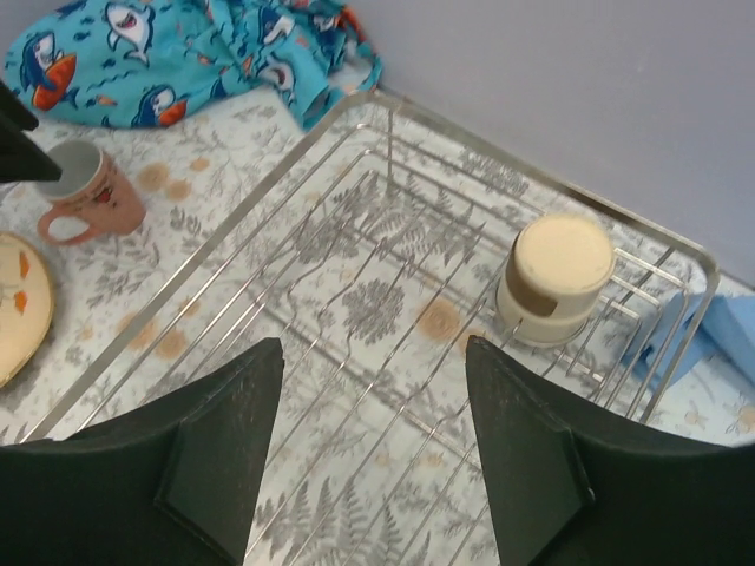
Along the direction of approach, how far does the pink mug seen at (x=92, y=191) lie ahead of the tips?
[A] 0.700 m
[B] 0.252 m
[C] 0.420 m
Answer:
[B]
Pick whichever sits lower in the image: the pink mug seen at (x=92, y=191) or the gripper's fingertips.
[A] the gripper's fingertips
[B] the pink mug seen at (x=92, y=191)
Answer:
[A]
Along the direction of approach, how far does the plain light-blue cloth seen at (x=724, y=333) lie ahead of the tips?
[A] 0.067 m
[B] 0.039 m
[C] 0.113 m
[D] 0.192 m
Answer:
[C]
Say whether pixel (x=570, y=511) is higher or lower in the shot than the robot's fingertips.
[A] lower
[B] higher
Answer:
[A]
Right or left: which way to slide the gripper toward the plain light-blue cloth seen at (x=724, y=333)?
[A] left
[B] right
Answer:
[B]
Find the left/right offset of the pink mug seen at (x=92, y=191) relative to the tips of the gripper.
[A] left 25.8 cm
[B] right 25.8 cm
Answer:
[A]
